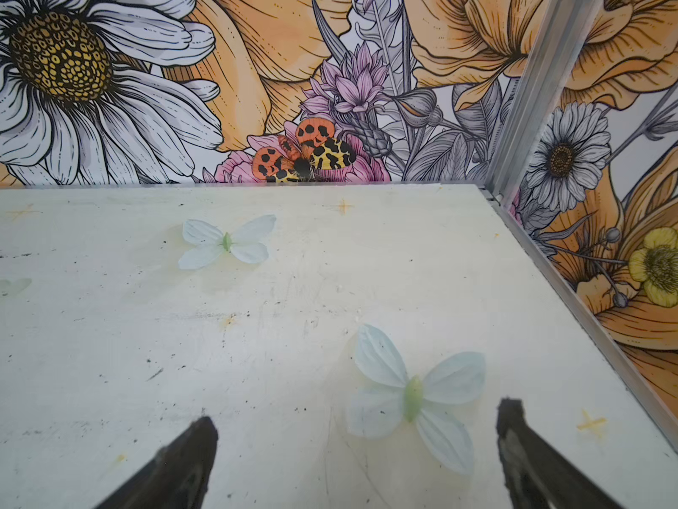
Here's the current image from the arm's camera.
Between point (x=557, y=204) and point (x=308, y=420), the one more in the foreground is point (x=308, y=420).
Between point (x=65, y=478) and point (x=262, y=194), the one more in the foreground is point (x=65, y=478).
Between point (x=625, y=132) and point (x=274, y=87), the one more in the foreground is point (x=625, y=132).
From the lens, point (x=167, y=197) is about 15.1 inches away.
